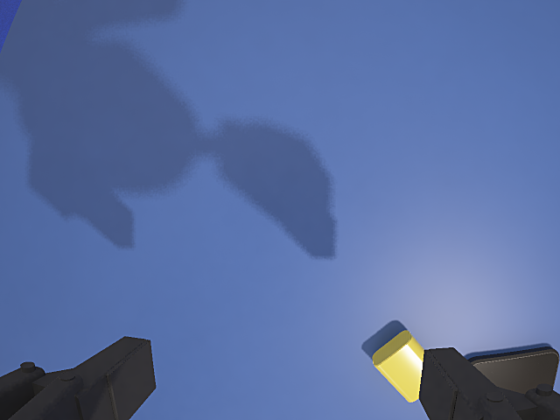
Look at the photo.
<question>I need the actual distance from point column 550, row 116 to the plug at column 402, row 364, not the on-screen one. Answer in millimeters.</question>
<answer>It comes to 174 millimeters.</answer>
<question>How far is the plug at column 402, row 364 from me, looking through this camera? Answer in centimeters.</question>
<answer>18.1 centimeters.</answer>
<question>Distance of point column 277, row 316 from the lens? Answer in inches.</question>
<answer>I'd say 8.1 inches.</answer>
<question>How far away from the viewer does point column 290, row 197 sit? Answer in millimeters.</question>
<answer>Roughly 202 millimeters from the viewpoint.</answer>
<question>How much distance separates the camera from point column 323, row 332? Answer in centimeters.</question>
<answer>Its depth is about 20.3 centimeters.</answer>
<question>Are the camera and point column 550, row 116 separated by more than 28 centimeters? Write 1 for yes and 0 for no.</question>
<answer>0</answer>
